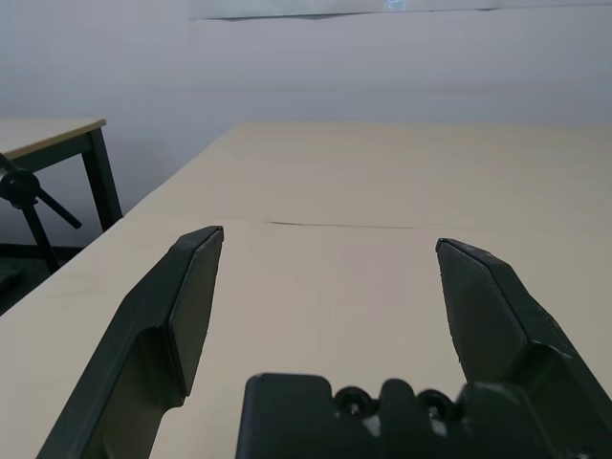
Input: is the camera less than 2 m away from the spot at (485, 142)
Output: yes
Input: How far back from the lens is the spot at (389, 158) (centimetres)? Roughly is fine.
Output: 65 cm
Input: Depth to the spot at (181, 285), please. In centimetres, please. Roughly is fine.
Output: 9 cm
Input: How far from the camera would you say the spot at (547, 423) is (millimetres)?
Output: 74 mm
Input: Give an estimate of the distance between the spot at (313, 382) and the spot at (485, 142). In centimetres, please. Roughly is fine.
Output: 74 cm
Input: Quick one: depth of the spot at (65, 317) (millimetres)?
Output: 305 mm
